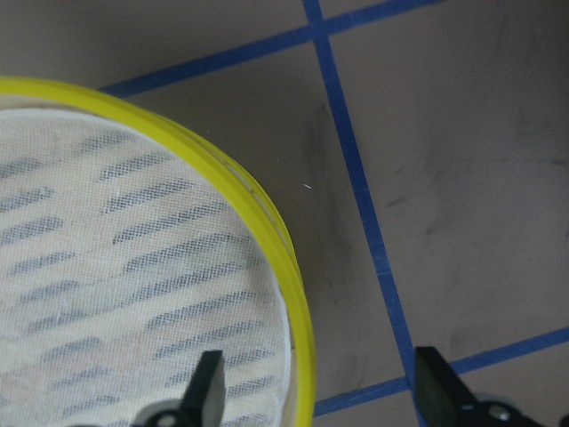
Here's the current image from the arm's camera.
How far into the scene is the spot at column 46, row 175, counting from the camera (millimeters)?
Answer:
Depth: 178 millimeters.
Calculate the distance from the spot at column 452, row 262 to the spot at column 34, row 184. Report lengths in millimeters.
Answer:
Looks like 244 millimeters.
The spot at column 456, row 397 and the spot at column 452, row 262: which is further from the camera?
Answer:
The spot at column 452, row 262, by depth.
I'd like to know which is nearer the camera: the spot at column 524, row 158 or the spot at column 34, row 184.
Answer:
Going with the spot at column 34, row 184.
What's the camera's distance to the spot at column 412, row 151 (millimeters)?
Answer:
Estimated at 267 millimeters.
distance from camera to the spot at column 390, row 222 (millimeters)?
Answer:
Roughly 270 millimeters.
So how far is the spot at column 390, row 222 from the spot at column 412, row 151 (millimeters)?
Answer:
Best guess: 48 millimeters.
